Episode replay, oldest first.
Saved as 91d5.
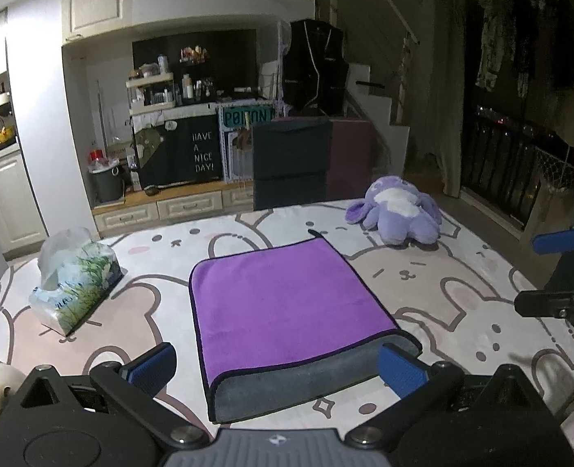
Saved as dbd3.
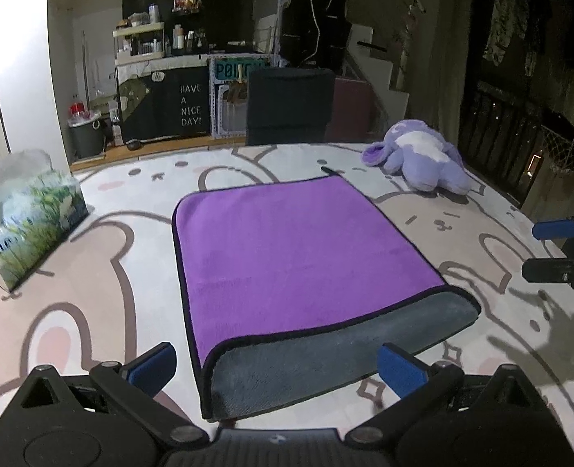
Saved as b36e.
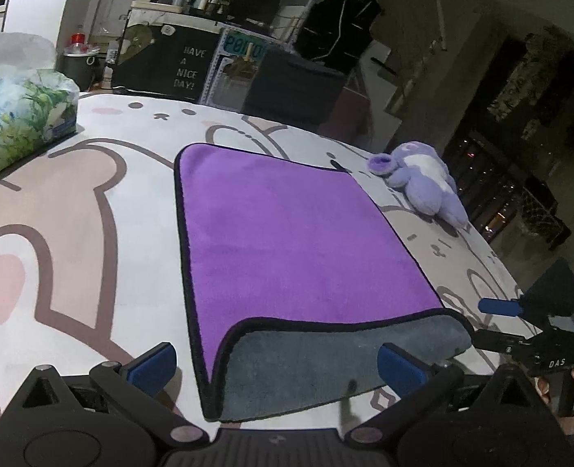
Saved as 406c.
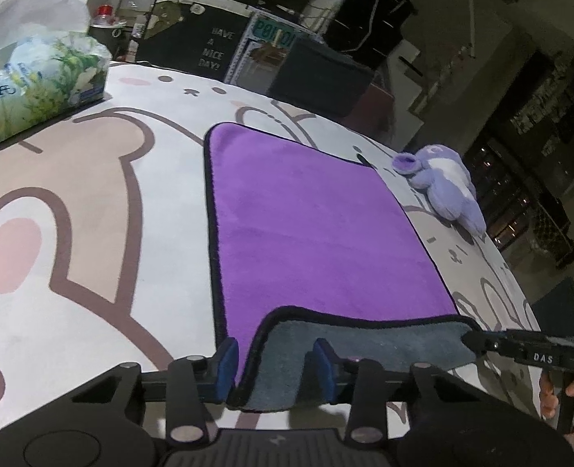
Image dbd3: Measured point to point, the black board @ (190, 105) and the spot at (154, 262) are 73.4 inches apart.
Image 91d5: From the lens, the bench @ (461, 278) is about 21.6 inches away.
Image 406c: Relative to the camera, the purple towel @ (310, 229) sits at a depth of 11.2 inches.
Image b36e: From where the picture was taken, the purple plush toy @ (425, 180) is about 20.5 inches away.
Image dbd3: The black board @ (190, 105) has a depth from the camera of 73.7 inches.
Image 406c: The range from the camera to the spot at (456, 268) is 16.5 inches.
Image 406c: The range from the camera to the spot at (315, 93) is 44.9 inches.
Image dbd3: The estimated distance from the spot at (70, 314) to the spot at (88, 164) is 76.6 inches.
